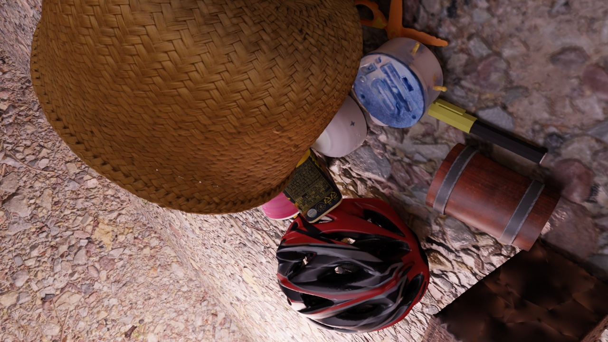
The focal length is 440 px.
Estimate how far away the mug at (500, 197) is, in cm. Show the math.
Opposite edges: (437, 169), (545, 225)
True size ≈ 13.4 cm
Size in the image = √((545 − 437)² + (225 − 169)²) = 122 px
Distance = focal length × true size ÷ size in the image = 440 × 13.4 ÷ 122 = 48.3 cm
